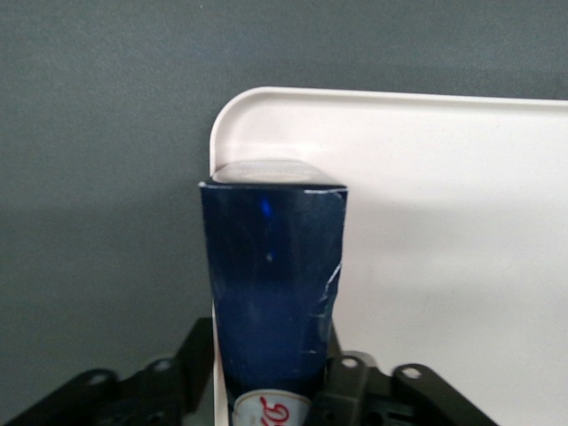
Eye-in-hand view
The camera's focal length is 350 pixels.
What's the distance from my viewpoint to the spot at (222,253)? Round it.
11 cm
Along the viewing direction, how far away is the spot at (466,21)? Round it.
17 cm
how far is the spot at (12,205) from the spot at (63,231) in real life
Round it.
3 cm
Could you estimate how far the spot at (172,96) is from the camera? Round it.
17 cm
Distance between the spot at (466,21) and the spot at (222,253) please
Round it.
16 cm
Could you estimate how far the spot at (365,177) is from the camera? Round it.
18 cm
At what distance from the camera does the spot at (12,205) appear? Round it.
18 cm
